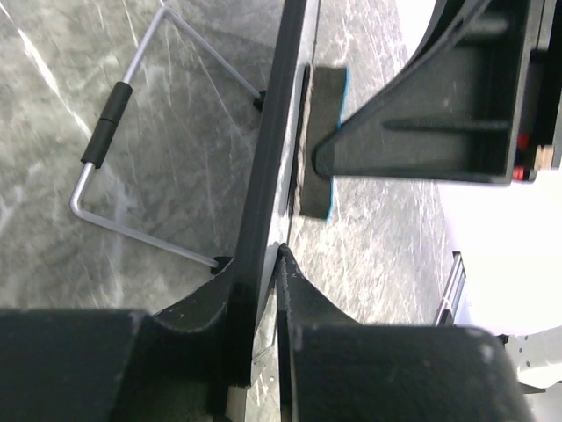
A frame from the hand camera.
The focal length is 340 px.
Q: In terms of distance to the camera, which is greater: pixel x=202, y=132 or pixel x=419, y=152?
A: pixel x=202, y=132
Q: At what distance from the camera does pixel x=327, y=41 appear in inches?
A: 16.2 in
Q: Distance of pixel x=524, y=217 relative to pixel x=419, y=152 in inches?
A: 28.0 in
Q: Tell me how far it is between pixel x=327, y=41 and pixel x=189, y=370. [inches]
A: 17.0 in
